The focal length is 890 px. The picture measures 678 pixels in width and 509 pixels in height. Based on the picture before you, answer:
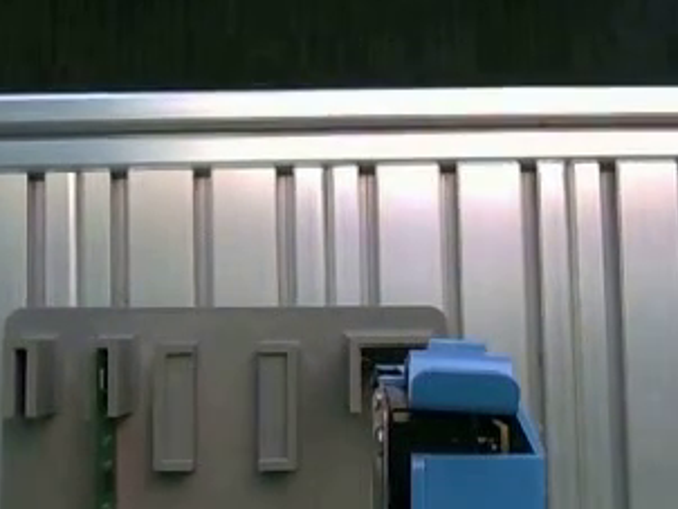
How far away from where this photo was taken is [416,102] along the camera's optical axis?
43.5cm

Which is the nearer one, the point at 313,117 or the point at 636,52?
the point at 313,117

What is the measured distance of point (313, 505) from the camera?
16.09 inches

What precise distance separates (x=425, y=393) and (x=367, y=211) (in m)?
0.301

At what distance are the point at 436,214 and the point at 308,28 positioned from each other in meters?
0.889

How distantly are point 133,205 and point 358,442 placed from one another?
156 millimetres

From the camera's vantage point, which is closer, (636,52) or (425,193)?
(425,193)

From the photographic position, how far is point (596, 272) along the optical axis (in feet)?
1.406

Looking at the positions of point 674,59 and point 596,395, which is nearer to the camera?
point 596,395

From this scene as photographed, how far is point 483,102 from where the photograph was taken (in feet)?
1.427

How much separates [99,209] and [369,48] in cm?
88.5

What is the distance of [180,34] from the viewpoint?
1266mm

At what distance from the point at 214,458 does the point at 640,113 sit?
26.6cm

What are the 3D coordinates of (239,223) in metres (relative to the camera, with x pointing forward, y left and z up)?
(0.431, 0.047, 0.015)

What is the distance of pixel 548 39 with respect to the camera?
1.262 meters

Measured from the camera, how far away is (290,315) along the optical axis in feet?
1.370

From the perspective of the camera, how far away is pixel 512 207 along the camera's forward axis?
0.432 meters

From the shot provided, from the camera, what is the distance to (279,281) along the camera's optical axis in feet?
1.405

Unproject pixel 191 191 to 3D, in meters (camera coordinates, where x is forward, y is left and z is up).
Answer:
(0.433, 0.070, 0.030)

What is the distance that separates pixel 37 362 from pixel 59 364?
0.055 feet

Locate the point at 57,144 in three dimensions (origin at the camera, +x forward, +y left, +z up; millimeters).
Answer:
(435, 134, 52)
